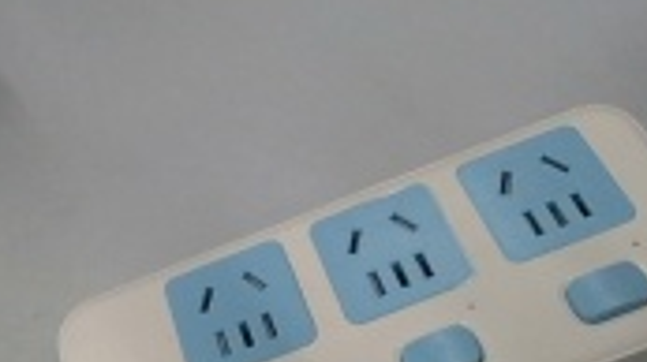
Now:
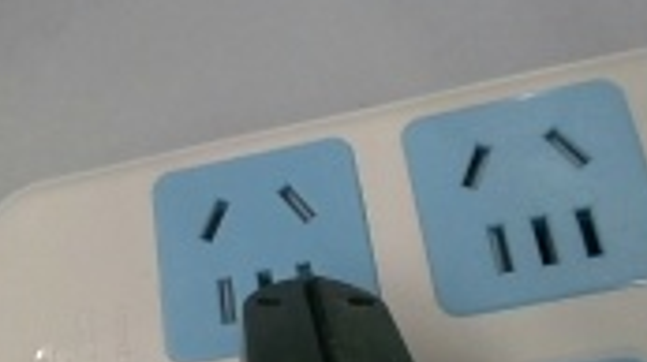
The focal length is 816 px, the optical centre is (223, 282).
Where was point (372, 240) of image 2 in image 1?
[303, 293]
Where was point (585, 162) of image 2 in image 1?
[415, 228]
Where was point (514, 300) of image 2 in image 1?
[389, 309]
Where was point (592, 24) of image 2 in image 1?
[417, 156]
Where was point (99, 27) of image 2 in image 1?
[101, 208]
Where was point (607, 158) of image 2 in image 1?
[427, 224]
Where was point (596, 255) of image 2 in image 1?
[430, 276]
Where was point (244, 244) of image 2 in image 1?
[228, 310]
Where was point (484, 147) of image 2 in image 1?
[357, 231]
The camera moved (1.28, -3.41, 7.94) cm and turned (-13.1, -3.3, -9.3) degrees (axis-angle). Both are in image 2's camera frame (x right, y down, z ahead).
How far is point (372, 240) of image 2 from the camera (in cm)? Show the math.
Match in image 1: (303, 293)
Lens distortion: small
Corrected for the turn = (303, 293) rotated by (13.1, 3.3, 9.3) degrees = (366, 121)
Disparity in y = 121 - 240 = -119 px
Pixels from centre = 121 - 282 = -161 px
Depth = (focal length * move down - pixels from centre * move ahead) / disparity = (816 * (-3.41) - (-161) * 7.94) / (-119) = (-2782.56 - (-1278.34)) / (-119) = -1504.22 / (-119) = 12.6 cm
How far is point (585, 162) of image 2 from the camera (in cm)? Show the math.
Match in image 1: (415, 228)
Lens distortion: small
Corrected for the turn = (415, 228) rotated by (13.1, 3.3, 9.3) degrees = (496, 71)
Disparity in y = 71 - 162 = -91 px
Pixels from centre = 71 - 282 = -211 px
Depth = (focal length * move down - pixels from centre * move ahead) / disparity = (816 * (-3.41) - (-211) * 7.94) / (-91) = (-2782.56 - (-1675.34)) / (-91) = -1107.22 / (-91) = 12.2 cm
